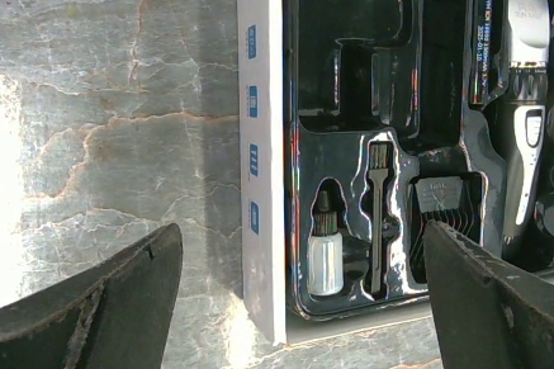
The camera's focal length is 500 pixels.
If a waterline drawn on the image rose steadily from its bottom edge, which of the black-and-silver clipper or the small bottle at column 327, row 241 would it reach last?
The black-and-silver clipper

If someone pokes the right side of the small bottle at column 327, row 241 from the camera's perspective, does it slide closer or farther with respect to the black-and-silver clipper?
Farther

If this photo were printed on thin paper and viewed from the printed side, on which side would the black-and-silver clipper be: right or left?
Right

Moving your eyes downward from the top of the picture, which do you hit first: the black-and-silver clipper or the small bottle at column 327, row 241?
The black-and-silver clipper

